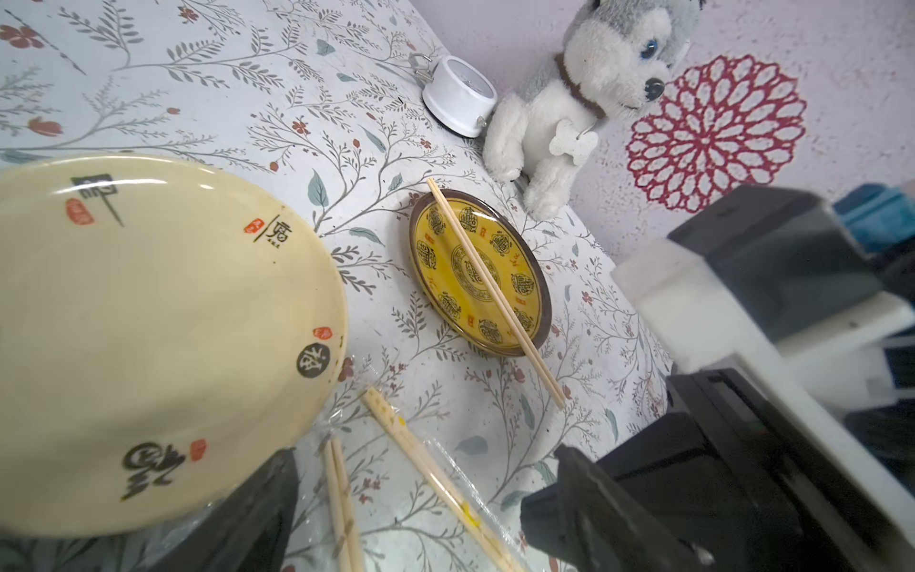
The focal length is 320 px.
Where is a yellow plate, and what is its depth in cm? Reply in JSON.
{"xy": [452, 284], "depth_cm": 27.1}
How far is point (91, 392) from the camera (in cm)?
11.7
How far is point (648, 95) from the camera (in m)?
0.30
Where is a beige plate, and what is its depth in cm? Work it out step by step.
Location: (173, 301)
Endpoints: (173, 159), (173, 515)
Size in the image = 515 - 159 = 356 px
Real size ≈ 14.6 cm
Distance from the camera = focal length × real size / size in the image = 320 × 14.6 / 356 = 13.1 cm
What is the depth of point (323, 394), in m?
0.15
